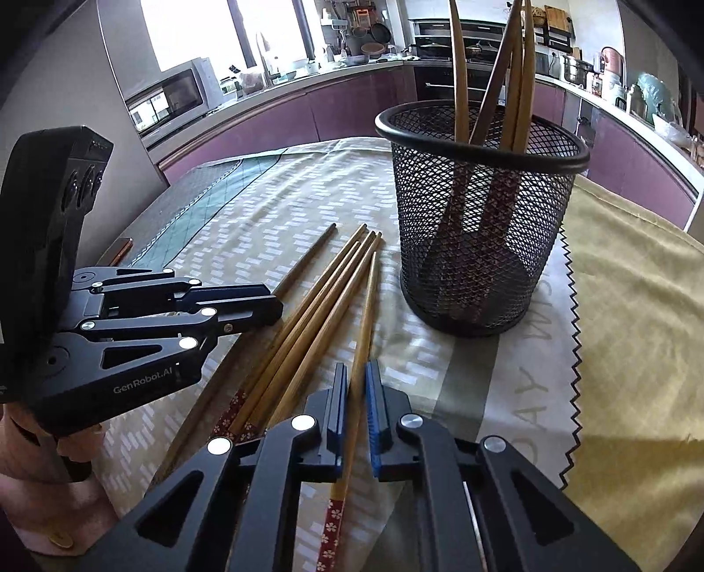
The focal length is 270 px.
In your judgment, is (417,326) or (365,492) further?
(417,326)

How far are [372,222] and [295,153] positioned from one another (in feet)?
0.705

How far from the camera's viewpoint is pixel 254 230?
0.753 ft

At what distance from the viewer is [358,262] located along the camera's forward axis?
17.6 centimetres

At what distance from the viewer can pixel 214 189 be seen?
32.6 centimetres

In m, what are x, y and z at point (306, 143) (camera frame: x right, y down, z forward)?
(-0.201, -0.697, 1.010)

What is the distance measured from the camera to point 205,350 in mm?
107

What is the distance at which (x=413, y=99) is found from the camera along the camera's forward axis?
1725 mm

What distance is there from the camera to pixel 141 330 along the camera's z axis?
0.088m

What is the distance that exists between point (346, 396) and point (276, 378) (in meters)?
0.044

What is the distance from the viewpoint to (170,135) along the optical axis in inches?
24.83

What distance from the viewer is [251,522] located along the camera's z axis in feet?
0.134

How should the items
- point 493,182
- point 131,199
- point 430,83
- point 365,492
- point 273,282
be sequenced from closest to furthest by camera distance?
point 493,182 → point 365,492 → point 273,282 → point 131,199 → point 430,83

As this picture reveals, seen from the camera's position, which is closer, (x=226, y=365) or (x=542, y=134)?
(x=542, y=134)

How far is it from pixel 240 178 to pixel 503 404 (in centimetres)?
38.7

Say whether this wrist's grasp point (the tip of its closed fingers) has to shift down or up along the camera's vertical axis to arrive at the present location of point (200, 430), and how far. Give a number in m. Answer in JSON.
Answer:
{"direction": "down", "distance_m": 0.034}

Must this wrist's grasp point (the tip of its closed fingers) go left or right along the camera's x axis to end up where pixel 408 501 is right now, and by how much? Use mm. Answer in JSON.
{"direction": "right", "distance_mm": 22}

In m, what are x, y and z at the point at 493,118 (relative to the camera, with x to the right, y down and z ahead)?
(0.071, -0.095, 0.099)

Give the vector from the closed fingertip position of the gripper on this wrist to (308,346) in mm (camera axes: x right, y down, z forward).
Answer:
(-26, -14, 15)

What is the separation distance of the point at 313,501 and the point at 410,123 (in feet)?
0.591

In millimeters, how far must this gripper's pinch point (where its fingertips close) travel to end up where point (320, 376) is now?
18

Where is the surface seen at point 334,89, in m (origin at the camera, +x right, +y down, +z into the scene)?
(-0.097, -1.081, 1.036)

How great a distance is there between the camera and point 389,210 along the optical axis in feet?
0.687

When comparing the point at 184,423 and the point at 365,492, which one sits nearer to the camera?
the point at 365,492

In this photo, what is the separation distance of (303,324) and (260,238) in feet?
0.361

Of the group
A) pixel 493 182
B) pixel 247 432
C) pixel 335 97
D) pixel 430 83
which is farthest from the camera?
pixel 430 83

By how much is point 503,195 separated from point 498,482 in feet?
0.268
